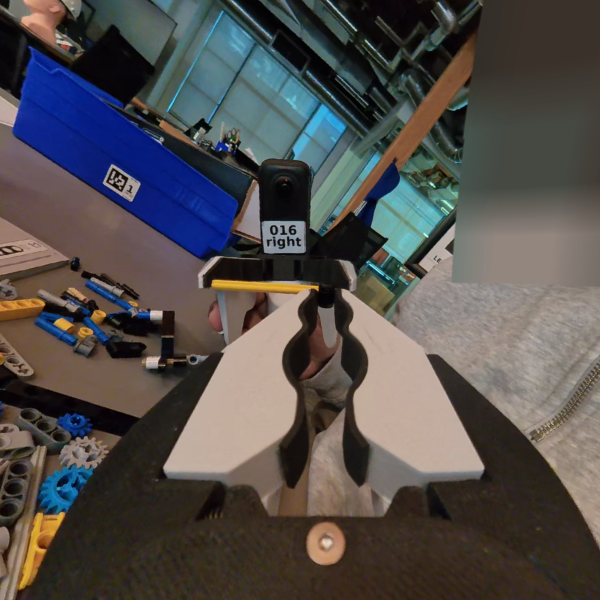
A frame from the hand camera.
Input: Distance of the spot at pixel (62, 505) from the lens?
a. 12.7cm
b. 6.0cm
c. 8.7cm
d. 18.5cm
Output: a
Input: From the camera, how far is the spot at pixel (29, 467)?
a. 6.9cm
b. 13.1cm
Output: b
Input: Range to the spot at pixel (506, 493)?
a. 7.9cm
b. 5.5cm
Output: b
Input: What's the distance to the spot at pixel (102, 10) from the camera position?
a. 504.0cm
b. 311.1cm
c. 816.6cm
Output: a
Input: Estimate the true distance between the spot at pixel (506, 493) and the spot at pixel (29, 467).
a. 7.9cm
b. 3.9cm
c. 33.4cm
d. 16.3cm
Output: d
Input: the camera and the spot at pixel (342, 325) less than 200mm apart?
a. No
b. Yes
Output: b
